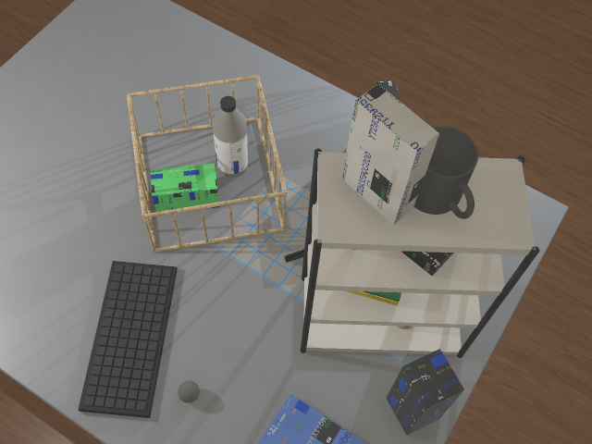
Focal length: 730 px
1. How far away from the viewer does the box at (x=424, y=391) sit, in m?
Around 1.18 m
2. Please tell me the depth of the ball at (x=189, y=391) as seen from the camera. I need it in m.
Around 1.32 m
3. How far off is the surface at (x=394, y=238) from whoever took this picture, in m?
Around 1.02 m
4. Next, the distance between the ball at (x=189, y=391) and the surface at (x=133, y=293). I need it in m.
Around 0.24 m
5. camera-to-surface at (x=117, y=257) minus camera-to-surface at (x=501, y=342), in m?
Around -0.90 m
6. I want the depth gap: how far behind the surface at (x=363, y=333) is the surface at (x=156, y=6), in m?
Around 0.41 m
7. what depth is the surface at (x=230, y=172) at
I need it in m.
Around 1.57 m
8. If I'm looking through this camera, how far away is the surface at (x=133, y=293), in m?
Around 1.43 m
